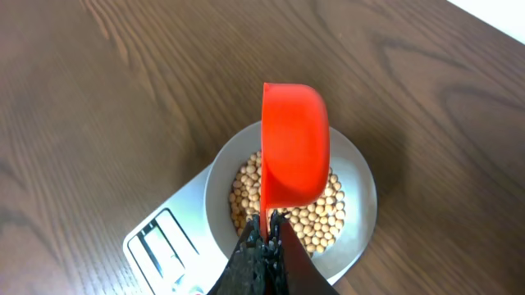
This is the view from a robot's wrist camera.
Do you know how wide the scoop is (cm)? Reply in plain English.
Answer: The real width of the scoop is roughly 2.7 cm.
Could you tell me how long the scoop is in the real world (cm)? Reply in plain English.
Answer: In real life, the scoop is about 5.1 cm long.
